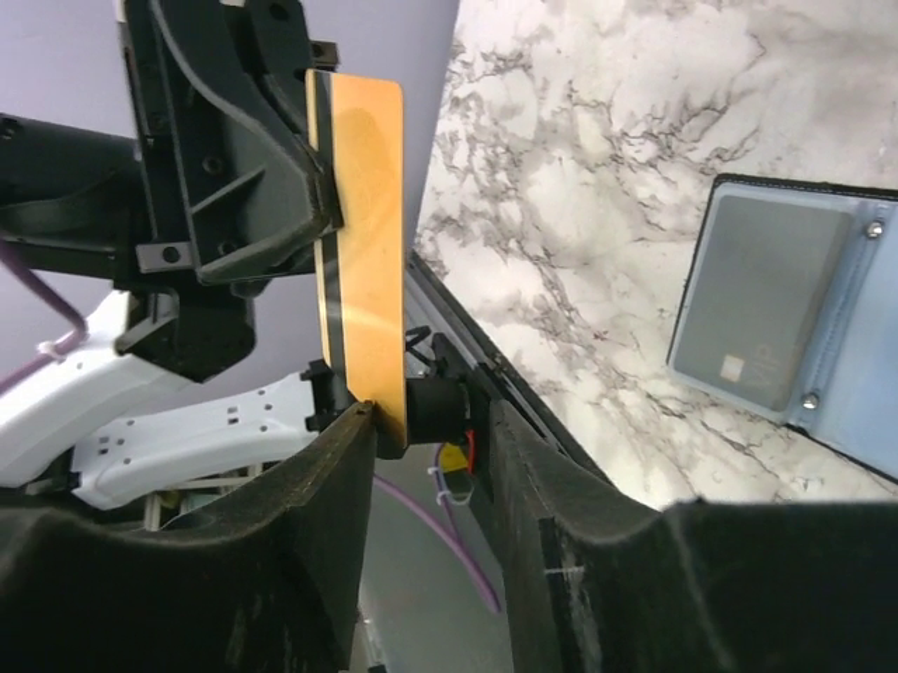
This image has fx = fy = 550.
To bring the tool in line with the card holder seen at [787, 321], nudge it right.
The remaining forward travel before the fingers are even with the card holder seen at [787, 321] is 2.8 inches.
